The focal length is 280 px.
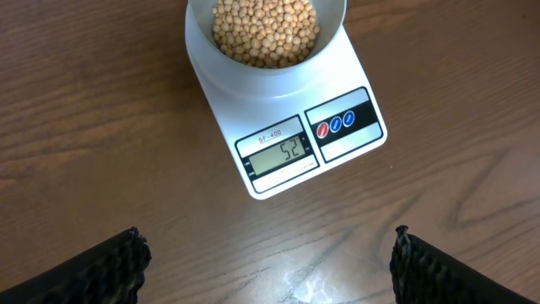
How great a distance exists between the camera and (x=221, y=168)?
27.5 centimetres

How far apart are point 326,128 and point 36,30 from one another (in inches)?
11.85

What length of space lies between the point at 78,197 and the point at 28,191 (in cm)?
4.6

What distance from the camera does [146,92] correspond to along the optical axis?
0.273 meters

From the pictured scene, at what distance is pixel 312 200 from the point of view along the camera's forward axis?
0.919ft

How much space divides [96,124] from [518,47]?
0.468 meters

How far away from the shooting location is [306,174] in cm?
26.6

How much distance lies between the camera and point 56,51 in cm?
26.8

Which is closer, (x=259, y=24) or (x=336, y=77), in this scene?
(x=259, y=24)

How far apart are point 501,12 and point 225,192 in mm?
374

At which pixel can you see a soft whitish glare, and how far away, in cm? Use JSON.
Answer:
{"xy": [325, 283], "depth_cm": 27.6}

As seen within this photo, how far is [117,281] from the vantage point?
0.084m

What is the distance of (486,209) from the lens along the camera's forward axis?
29.6cm

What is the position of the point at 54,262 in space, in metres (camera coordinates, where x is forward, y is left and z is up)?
(0.255, 0.206, -0.103)

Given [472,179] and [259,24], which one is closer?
[259,24]

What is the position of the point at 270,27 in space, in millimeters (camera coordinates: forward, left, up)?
(233, 2, 107)

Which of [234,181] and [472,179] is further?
[472,179]

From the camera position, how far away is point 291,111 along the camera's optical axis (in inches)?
10.29
